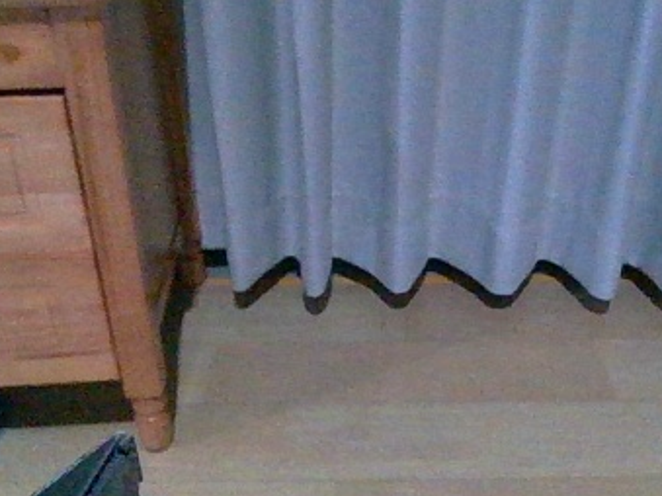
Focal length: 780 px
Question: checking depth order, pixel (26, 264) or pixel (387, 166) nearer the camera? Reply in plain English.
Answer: Pixel (26, 264) sits closer.

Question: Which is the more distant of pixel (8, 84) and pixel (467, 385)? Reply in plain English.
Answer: That's pixel (467, 385).

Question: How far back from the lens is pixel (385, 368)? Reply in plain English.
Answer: That's 39.9 in.

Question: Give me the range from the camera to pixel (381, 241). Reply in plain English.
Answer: Roughly 39.7 in.

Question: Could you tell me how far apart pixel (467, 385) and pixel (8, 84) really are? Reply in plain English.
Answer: About 24.6 in apart.

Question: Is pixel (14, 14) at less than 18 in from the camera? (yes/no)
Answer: no

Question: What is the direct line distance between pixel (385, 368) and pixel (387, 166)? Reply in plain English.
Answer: roughly 10.4 in

